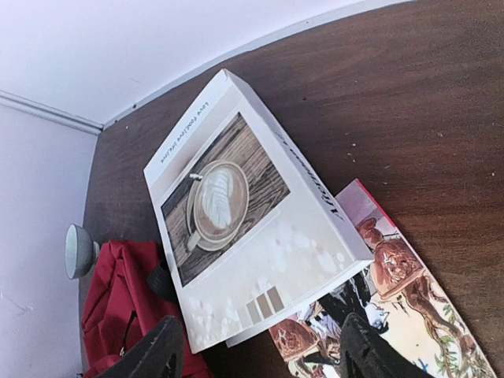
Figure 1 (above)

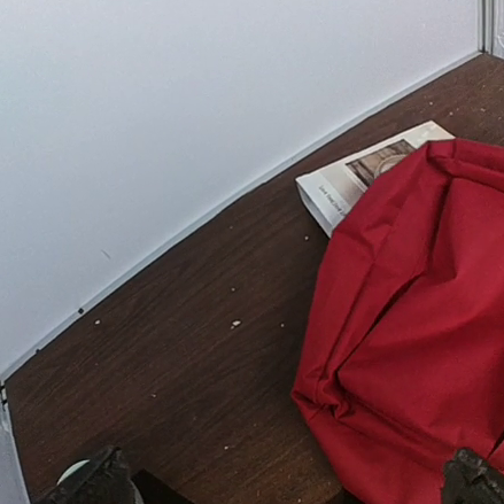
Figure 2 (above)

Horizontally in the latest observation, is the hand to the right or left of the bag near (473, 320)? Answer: left
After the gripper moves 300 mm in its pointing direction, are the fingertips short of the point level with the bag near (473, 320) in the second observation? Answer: no
